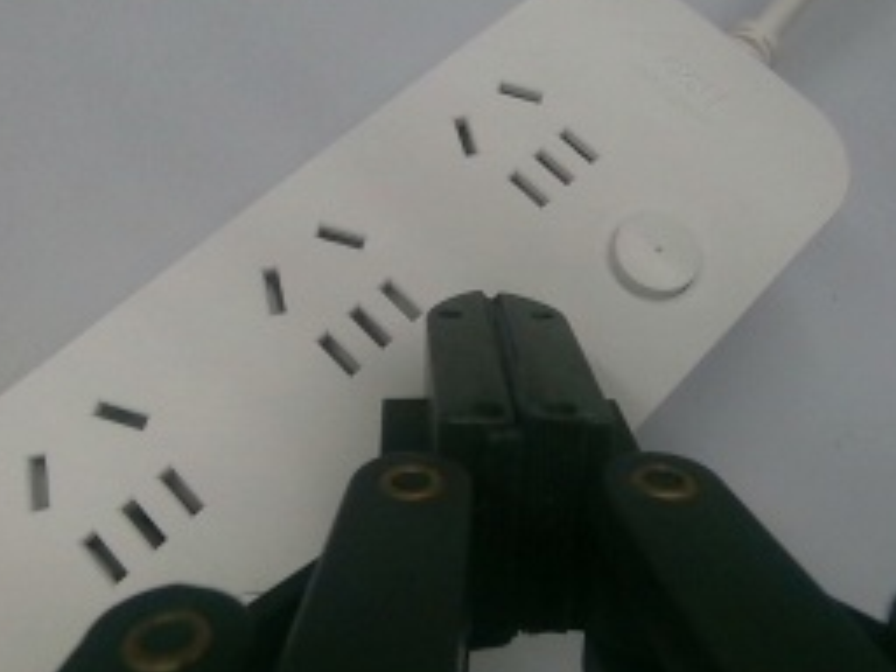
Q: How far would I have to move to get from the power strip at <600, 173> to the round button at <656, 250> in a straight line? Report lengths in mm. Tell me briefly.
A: Roughly 16 mm.
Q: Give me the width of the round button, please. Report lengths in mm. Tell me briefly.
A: Close to 14 mm.
